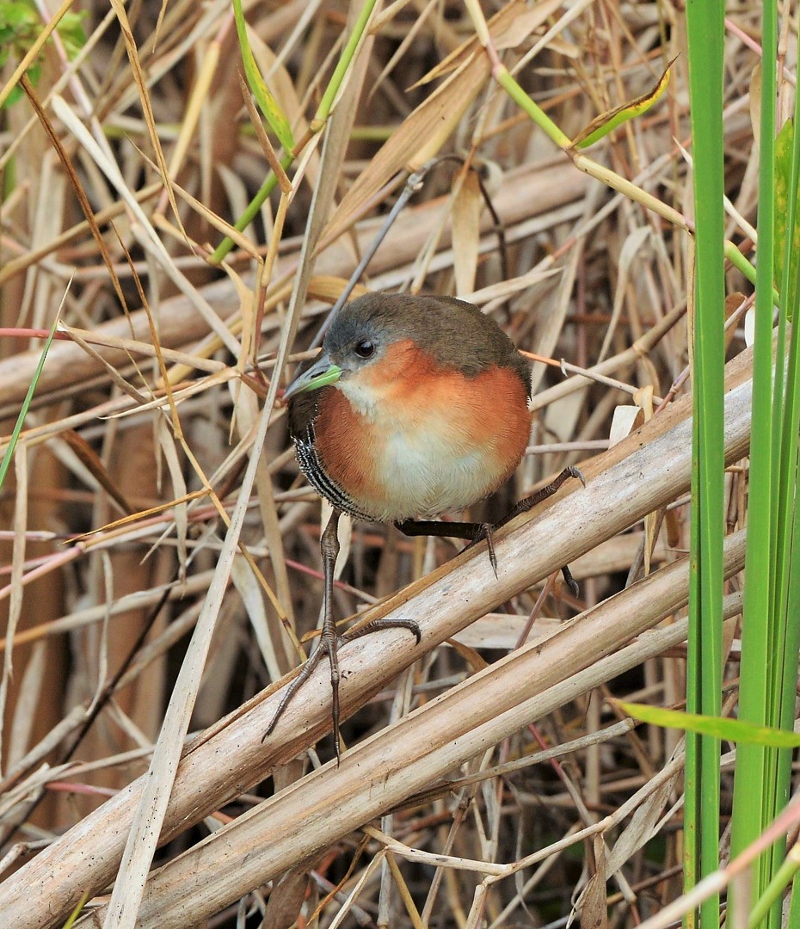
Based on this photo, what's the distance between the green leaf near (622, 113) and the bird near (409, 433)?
0.106 meters
